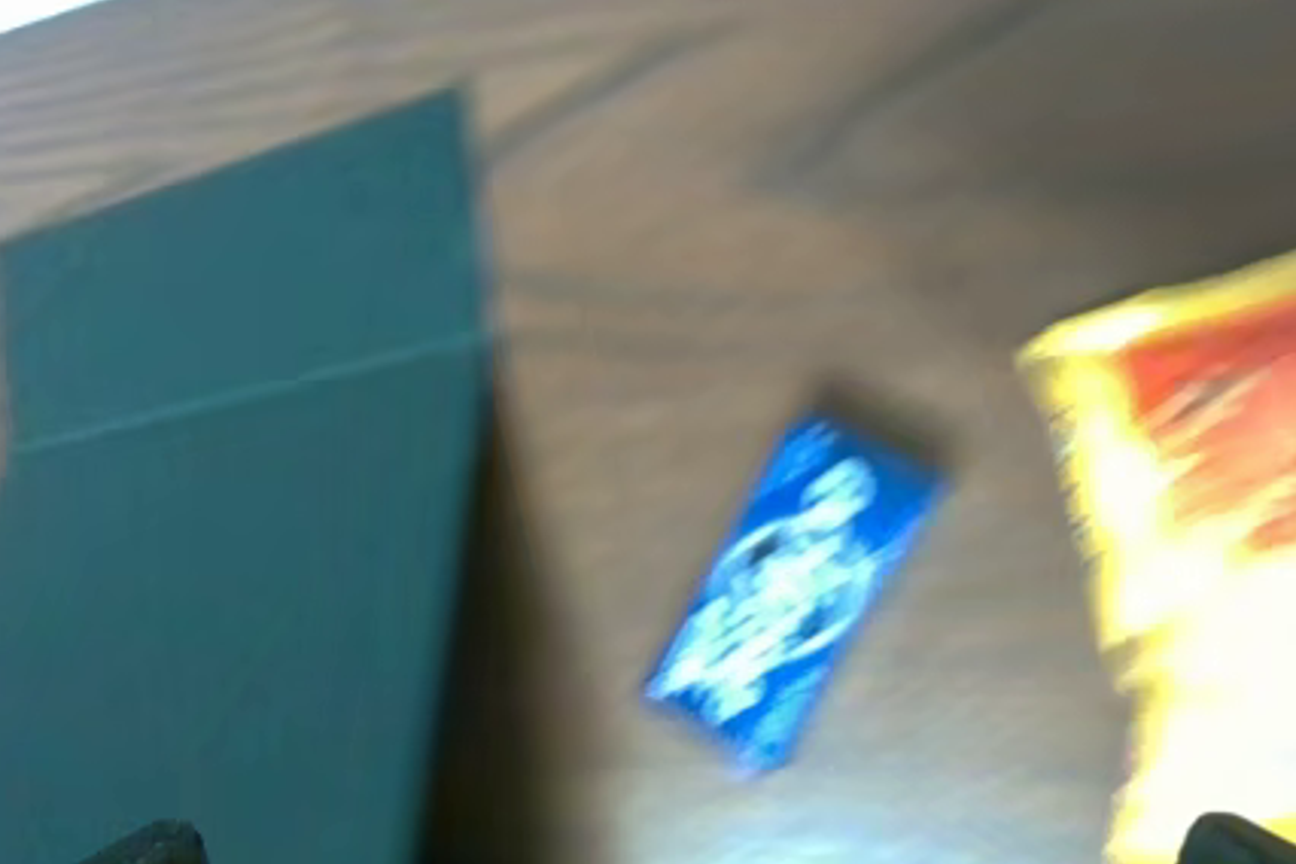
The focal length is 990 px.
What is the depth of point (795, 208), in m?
0.256
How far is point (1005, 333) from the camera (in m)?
0.237
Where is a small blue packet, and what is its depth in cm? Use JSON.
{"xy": [819, 540], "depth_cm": 22.7}
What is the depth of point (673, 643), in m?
0.241
